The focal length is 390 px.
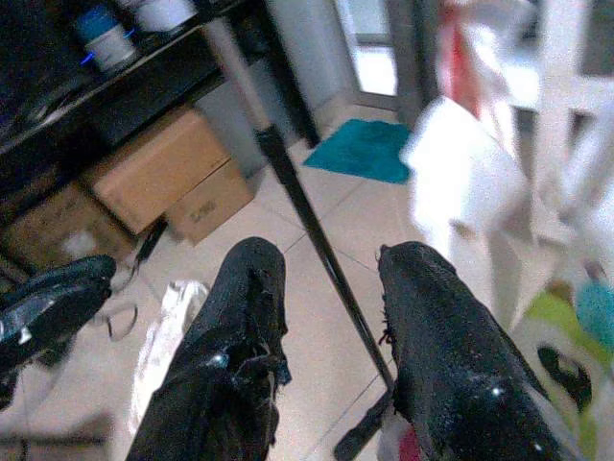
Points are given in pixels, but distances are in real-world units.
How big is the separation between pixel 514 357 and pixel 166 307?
4.021 feet

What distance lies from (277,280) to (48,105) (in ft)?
3.972

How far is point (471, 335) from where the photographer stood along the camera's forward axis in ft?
0.204

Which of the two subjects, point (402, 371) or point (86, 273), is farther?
point (86, 273)

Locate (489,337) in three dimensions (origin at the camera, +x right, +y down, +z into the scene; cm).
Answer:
(3.0, 1.8, 6.2)

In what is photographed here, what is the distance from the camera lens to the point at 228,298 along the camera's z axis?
7.0cm

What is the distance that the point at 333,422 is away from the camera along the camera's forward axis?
851mm

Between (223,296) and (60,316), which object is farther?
(60,316)

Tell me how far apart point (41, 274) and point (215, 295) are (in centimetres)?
18.7

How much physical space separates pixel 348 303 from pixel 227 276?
0.540 metres

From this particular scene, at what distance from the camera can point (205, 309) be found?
0.070 m

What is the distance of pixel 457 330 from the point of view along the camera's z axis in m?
0.063

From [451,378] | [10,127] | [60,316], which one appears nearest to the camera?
[451,378]

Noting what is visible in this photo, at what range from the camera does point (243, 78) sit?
1.230 ft

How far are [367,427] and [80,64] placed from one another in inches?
45.62

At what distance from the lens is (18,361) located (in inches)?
7.25

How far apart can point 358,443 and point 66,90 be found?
113.5cm

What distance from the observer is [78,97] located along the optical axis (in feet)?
3.423

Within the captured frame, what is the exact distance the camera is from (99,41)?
104.9cm

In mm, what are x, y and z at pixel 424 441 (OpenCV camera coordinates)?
(20, 36, 63)

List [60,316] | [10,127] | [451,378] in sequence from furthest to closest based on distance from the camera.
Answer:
[10,127], [60,316], [451,378]

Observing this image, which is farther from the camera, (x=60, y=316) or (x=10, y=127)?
(x=10, y=127)

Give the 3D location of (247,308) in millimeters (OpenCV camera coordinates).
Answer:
(-10, 15, 68)
